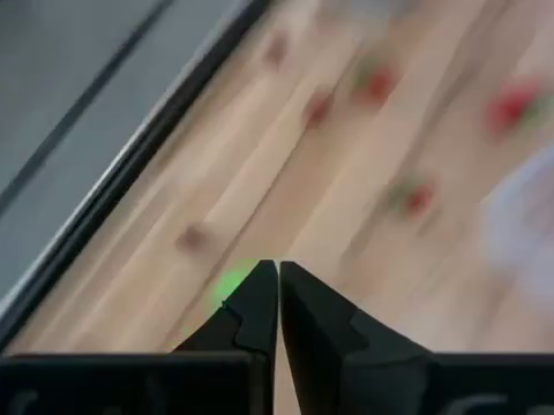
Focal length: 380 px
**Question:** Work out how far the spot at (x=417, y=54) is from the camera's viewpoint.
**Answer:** 397 mm

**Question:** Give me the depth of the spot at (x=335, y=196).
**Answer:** 357 mm

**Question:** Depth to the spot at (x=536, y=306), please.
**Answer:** 302 mm

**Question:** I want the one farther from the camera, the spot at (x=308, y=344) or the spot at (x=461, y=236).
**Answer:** The spot at (x=461, y=236)

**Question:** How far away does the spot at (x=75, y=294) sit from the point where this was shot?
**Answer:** 362 mm

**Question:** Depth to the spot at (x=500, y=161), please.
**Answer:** 345 mm

